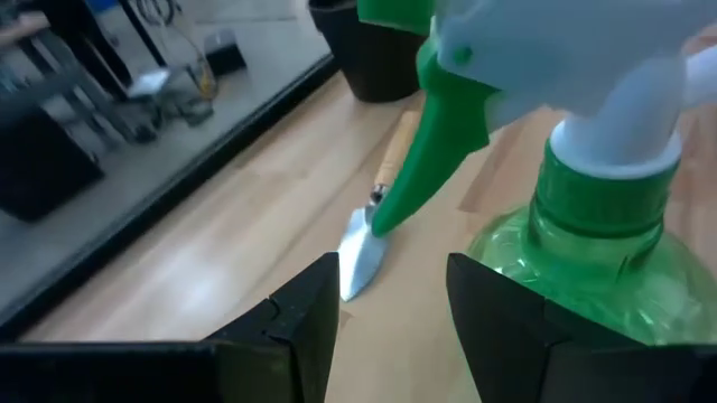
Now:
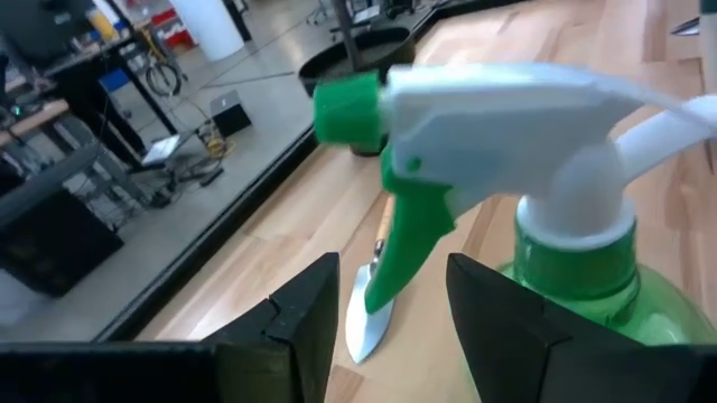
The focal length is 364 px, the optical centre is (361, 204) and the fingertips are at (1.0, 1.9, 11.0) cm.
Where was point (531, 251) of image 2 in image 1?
[558, 180]
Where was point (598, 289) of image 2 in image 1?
[622, 228]
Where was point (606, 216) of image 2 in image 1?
[653, 146]
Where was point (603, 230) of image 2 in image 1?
[646, 160]
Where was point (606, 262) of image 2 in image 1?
[638, 198]
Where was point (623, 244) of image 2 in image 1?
[663, 180]
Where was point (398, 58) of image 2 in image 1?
out of view
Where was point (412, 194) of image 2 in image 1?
[452, 95]
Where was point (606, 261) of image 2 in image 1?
[639, 197]
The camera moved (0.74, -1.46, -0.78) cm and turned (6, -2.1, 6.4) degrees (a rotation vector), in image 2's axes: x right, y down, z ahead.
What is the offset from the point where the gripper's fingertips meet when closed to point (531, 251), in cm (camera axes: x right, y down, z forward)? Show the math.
In image 1: (558, 180)
Lens distortion: small
Without the rotation = (558, 180) rotated by (-6, 2.1, -6.4) degrees = (573, 195)
Parallax in y = 195 - 251 = -56 px
Pixels from centre = 195 - 204 = -9 px
Depth = (focal length · move down - pixels from centre · move ahead) / parallax = (364 · (-1.46) - (-9) · (-0.78)) / (-56) = (-531.44 - 7.02) / (-56) = -538.46 / (-56) = 9.6 cm
Right of the camera = (x - centre x) · depth / focal length = (531 - 361) · 9.6 / 364 = 4.5 cm
Down from the camera = (y - centre y) · depth / focal length = (251 - 204) · 9.6 / 364 = 1.2 cm
Offset = (right, down, depth) - fingertips = (4.5, 1.2, 9.6) - (1.0, 1.9, 11.0) = (3.5, -0.7, -1.4) cm
Would the fingertips close on that exact spot? maybe
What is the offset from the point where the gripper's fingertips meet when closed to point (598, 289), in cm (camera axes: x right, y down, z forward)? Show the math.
In image 1: (622, 228)
Lens distortion: small
Without the rotation = (622, 228) rotated by (-6, 2.1, -6.4) degrees = (648, 237)
Parallax in y = 237 - 289 = -52 px
Pixels from centre = 237 - 204 = 33 px
Depth = (focal length · move down - pixels from centre · move ahead) / parallax = (364 · (-1.46) - 33 · (-0.78)) / (-52) = (-531.44 - (-25.74)) / (-52) = -505.7 / (-52) = 9.7 cm
Right of the camera = (x - centre x) · depth / focal length = (598 - 361) · 9.7 / 364 = 6.3 cm
Down from the camera = (y - centre y) · depth / focal length = (289 - 204) · 9.7 / 364 = 2.3 cm
Offset = (right, down, depth) - fingertips = (6.3, 2.3, 9.7) - (1.0, 1.9, 11.0) = (5.3, 0.4, -1.3) cm
Would the fingertips close on that exact spot? no
